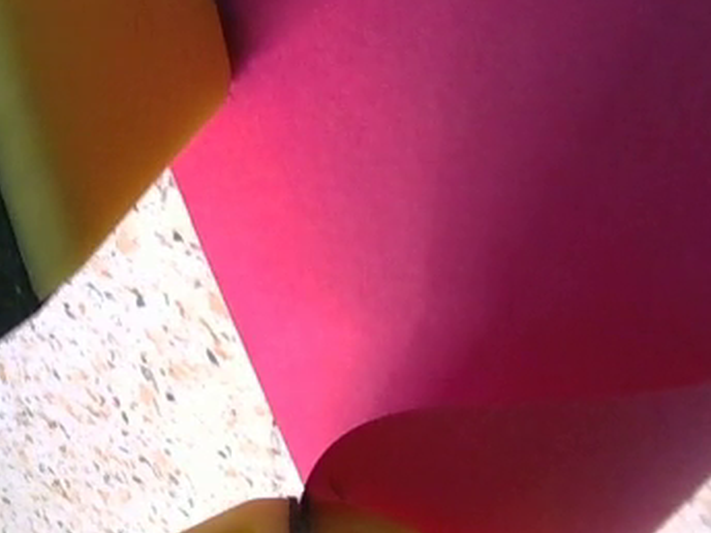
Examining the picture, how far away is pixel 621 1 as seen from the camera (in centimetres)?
7.4

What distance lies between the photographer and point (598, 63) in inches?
3.07

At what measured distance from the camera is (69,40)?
0.236 feet

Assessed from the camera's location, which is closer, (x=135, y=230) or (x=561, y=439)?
(x=561, y=439)

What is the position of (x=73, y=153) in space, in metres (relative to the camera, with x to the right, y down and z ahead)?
(-0.026, -0.010, 0.073)

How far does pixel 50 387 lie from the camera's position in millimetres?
176

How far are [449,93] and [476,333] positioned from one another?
31 millimetres

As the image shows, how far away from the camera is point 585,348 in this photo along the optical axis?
0.309 feet

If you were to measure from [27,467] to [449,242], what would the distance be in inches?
6.08

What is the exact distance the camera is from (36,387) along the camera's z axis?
18.1cm

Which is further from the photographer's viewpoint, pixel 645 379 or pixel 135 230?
pixel 135 230

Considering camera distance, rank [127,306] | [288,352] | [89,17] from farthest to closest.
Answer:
[127,306] → [288,352] → [89,17]

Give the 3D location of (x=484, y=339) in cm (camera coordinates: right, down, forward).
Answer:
(1.6, 0.9, 10.2)

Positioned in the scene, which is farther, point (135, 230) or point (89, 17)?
point (135, 230)

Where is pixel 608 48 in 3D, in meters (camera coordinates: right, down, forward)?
(0.024, -0.020, 0.077)

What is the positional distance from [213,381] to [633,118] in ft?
0.28

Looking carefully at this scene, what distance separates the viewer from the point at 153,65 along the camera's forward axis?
0.08 meters

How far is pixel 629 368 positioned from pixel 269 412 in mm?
64

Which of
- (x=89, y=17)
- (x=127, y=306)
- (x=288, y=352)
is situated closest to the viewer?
(x=89, y=17)

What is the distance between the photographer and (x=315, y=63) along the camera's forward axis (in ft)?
0.31

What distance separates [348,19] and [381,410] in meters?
0.06

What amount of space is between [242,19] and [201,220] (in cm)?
3.4

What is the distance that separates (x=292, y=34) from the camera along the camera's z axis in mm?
94
